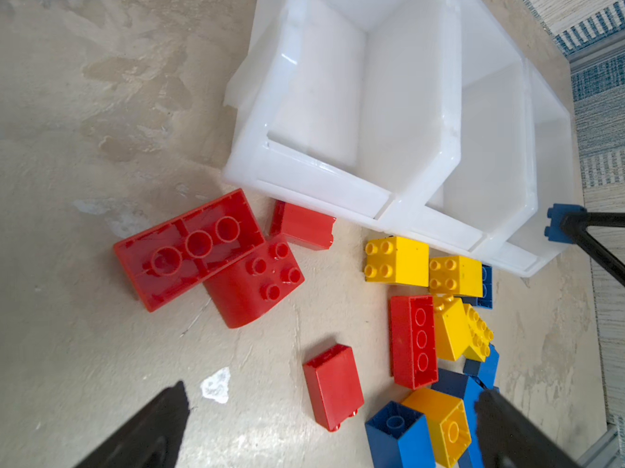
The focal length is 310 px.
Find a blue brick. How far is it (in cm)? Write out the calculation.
Location: (399, 438)
Endpoints: (372, 456), (431, 443)
Apparent size = √((431 − 372)² + (456 − 443)²) = 60 px
Actual size ≈ 4.3 cm
Distance from the camera = focal length × actual size ÷ apparent size = 310 × 4.3 ÷ 60 = 22.2 cm
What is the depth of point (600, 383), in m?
0.550
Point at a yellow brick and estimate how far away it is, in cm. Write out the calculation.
Location: (396, 256)
Endpoints: (366, 257), (427, 263)
Apparent size = √((427 − 366)² + (263 − 257)²) = 61 px
Actual size ≈ 4.6 cm
Distance from the camera = focal length × actual size ÷ apparent size = 310 × 4.6 ÷ 61 = 23.4 cm
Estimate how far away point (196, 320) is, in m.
0.166
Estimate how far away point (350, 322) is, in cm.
22.9
